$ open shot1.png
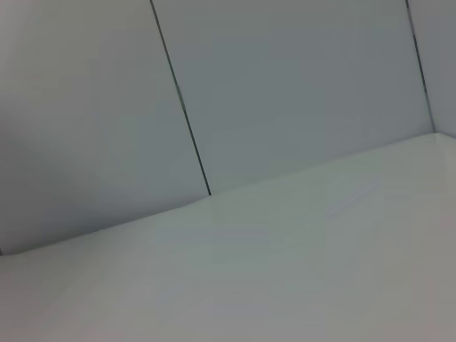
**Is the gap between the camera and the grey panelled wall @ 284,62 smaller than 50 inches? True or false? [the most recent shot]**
True.

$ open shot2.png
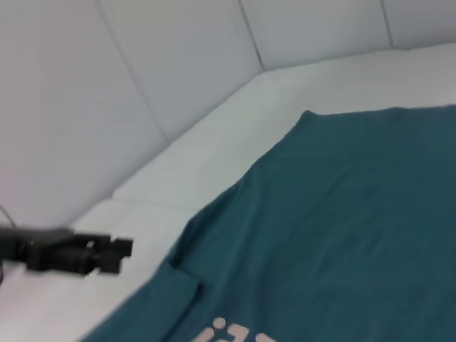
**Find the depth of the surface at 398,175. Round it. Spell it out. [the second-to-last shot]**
Thirty inches.

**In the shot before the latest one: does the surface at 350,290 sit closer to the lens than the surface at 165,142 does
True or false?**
True.

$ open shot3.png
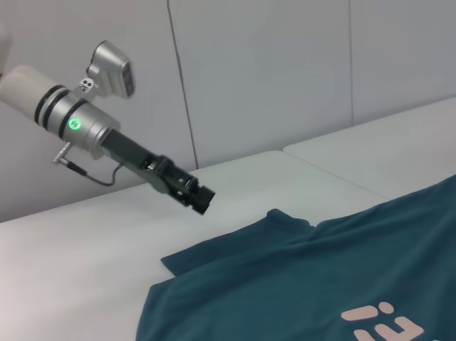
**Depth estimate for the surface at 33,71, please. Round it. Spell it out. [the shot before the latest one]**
Thirty-four inches.

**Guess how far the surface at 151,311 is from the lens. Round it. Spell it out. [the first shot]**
Twenty-two inches.

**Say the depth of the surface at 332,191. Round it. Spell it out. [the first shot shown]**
Thirty inches.

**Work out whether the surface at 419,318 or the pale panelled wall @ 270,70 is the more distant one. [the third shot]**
The pale panelled wall @ 270,70.

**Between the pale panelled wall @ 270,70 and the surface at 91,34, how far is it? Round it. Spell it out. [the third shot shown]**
Fourteen inches.

